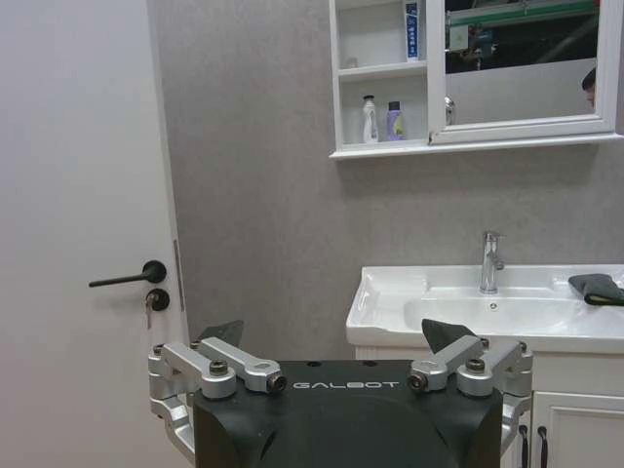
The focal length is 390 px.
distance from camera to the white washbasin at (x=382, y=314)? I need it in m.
Around 1.038 m

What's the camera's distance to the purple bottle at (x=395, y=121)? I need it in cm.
Around 113.8 cm

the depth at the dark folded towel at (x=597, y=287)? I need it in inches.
Around 40.5 in

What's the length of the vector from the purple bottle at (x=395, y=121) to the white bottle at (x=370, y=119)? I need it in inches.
Around 3.0 in

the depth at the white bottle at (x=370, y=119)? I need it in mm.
Around 1157 mm

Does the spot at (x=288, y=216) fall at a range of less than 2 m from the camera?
Yes

